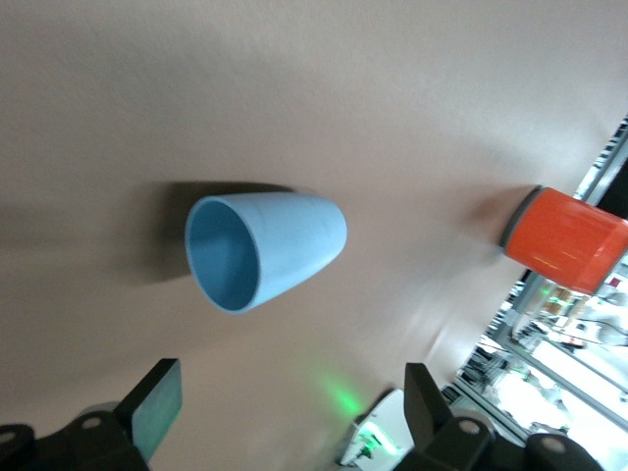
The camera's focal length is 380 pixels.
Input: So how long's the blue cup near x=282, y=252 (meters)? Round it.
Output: 0.12 meters
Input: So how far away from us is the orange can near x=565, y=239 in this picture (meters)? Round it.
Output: 0.75 meters
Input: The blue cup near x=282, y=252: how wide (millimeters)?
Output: 70 millimeters
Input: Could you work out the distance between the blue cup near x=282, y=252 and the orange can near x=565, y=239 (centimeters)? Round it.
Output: 73 centimeters
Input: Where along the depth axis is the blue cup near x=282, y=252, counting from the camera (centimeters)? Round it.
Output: 24 centimeters
